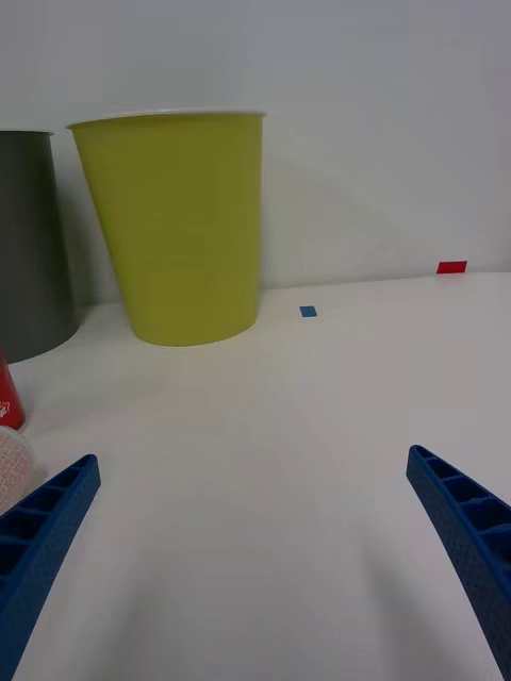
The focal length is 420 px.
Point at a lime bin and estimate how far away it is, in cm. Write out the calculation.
Position in the image: (180, 223)
Edge pixels: (166, 114), (166, 345)
Span in the image = 345 − 114 = 231 px
Physical span ≈ 23.0 cm
Distance = focal length × physical span / span in the image = 420 × 23.0 / 231 = 41.8 cm
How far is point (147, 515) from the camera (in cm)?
25.3
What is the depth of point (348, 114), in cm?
52.7
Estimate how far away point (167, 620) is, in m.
0.195
